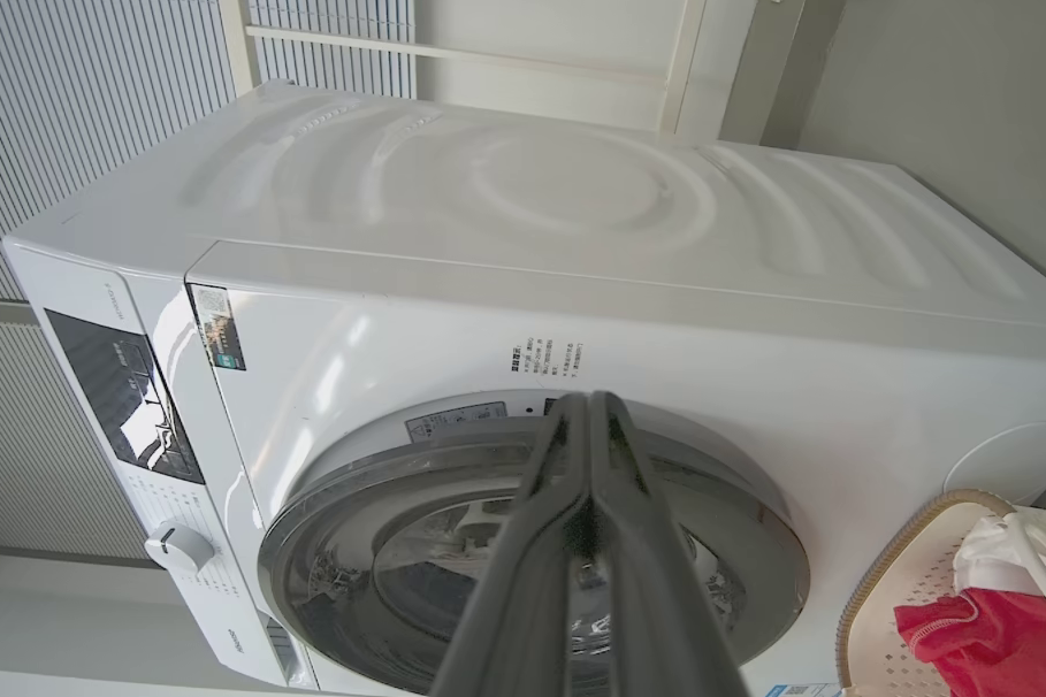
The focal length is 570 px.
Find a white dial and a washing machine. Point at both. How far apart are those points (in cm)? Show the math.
White dial: at (181, 550), depth ~ 52.4 cm
Washing machine: at (334, 288), depth ~ 37.4 cm
Offset in the image plane ~ 32.0 cm
Depth offset = 52.4 - 37.4 = 15.0 cm
Straight-line distance = sqrt(offset in the image plane**2 + depth offset**2) = sqrt(32.0**2 + 15.0**2) = 35.3 cm
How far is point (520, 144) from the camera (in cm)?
62.8
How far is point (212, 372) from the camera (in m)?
0.412
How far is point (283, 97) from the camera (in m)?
0.657
